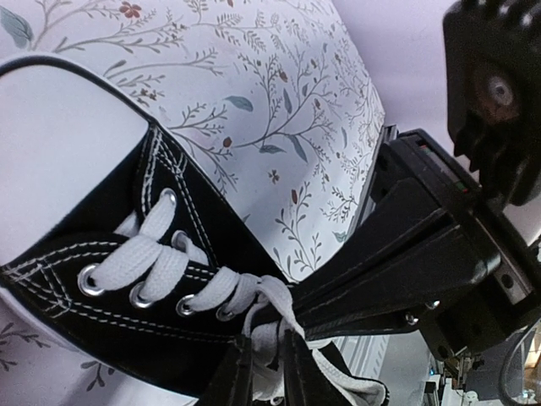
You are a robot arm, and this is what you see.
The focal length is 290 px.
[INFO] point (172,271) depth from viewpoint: 81 millimeters
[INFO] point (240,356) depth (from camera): 76 millimeters
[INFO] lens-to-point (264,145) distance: 197 millimeters
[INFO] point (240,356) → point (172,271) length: 32 millimeters
